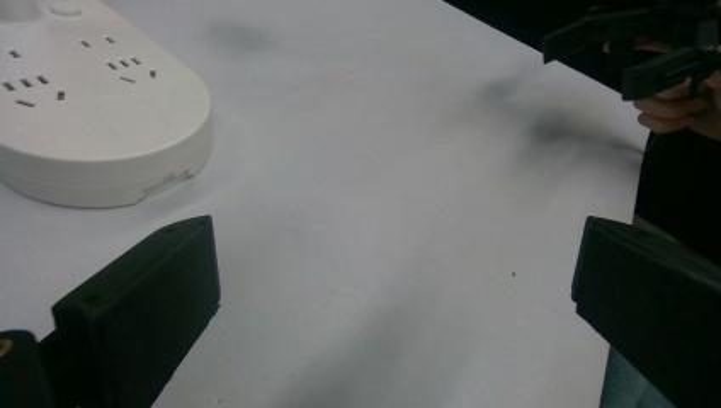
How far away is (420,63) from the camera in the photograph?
1.244ft

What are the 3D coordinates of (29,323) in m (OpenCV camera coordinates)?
(-0.121, 0.044, 0.134)

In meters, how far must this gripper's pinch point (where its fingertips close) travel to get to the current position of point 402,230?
0.10

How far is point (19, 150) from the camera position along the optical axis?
0.472ft

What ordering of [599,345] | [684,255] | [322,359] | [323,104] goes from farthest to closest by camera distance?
[323,104]
[599,345]
[322,359]
[684,255]

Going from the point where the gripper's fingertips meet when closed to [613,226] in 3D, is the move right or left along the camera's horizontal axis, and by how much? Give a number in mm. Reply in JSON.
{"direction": "right", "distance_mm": 45}

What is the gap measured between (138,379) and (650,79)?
0.31m

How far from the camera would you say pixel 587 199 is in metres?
0.30

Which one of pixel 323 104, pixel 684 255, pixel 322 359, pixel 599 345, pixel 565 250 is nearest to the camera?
pixel 684 255

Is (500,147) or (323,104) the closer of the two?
(323,104)

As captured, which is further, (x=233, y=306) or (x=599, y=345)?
(x=599, y=345)

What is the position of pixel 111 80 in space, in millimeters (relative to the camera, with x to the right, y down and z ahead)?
(-125, -62, 184)

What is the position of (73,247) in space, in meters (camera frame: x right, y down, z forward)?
(-0.123, 0.018, 0.157)

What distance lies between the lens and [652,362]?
6.9 cm

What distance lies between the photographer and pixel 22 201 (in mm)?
163

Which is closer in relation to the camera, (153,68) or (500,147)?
(153,68)

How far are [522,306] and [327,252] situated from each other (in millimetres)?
112

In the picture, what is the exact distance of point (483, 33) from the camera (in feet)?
1.64

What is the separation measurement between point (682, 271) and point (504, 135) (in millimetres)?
286

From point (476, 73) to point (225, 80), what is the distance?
10.63 inches

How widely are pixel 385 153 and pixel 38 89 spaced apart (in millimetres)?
190

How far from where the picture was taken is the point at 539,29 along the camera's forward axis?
62.2 cm

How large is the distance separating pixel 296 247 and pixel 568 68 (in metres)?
0.49

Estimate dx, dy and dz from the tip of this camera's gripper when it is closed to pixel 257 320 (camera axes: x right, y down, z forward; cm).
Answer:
(-5.4, 4.3, 4.5)

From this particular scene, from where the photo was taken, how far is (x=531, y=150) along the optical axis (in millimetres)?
326

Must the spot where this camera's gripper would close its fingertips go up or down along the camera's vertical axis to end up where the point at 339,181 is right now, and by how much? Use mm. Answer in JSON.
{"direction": "up", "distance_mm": 22}

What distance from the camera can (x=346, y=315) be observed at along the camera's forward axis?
0.17 metres
